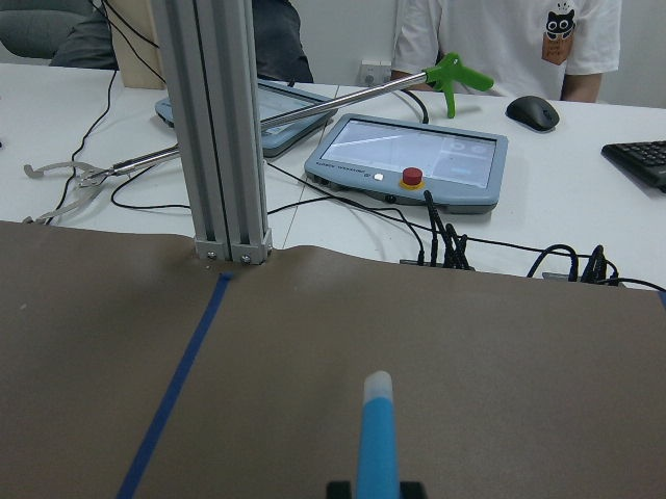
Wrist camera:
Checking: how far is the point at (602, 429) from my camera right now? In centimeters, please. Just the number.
33.7
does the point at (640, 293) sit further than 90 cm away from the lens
No
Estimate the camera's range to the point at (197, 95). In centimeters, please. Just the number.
35.6
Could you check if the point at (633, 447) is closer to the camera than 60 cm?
Yes
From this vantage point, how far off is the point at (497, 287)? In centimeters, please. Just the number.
44.3
